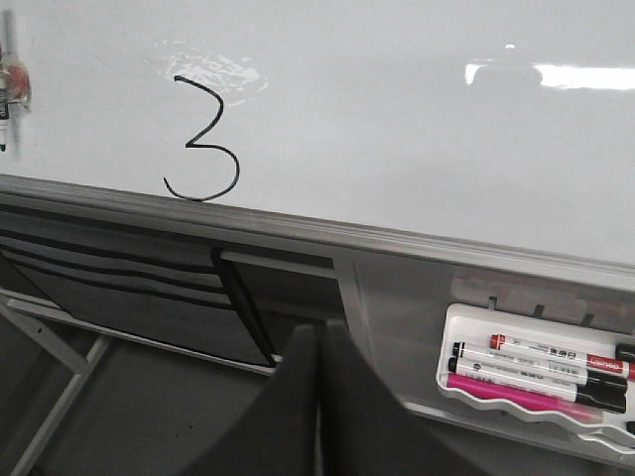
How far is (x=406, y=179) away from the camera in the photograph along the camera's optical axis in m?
0.349

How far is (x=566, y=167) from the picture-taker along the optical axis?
31.1 centimetres

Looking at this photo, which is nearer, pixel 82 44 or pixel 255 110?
pixel 255 110

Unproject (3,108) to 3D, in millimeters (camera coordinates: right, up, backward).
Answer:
(-285, 107, -439)

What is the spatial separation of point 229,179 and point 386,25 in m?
0.170

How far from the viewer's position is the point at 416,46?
0.319 metres

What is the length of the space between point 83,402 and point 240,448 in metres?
1.361

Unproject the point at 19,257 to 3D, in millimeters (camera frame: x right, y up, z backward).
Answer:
(-425, -42, -689)

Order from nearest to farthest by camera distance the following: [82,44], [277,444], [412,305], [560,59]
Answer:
1. [277,444]
2. [560,59]
3. [82,44]
4. [412,305]

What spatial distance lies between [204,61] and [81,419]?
1.145 meters

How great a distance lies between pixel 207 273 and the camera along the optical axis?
0.558m

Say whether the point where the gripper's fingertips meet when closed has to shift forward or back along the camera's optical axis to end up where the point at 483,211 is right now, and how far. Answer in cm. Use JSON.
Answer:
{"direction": "forward", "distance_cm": 22.0}

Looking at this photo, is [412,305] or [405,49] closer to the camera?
[405,49]

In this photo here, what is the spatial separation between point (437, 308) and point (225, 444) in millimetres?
441

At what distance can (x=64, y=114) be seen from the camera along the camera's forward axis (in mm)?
439

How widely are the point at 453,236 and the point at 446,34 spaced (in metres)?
0.136

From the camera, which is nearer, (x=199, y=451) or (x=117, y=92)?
(x=117, y=92)

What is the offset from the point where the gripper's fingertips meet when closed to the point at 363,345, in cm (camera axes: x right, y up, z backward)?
(5.1, -11.2, -47.4)

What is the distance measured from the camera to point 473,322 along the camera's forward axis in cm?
46.5

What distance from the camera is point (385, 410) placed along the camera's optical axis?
0.077 m

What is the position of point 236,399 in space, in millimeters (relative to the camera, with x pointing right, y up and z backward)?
(-206, -415, -1182)

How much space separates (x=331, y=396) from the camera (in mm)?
85

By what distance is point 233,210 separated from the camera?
407 millimetres

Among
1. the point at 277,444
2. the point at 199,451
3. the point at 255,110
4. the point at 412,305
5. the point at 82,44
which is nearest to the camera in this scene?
the point at 277,444

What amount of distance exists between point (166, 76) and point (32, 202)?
0.220 metres

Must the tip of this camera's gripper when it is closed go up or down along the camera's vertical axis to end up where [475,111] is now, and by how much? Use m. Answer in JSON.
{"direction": "up", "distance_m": 0.108}

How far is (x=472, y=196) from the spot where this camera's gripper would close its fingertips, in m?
0.249
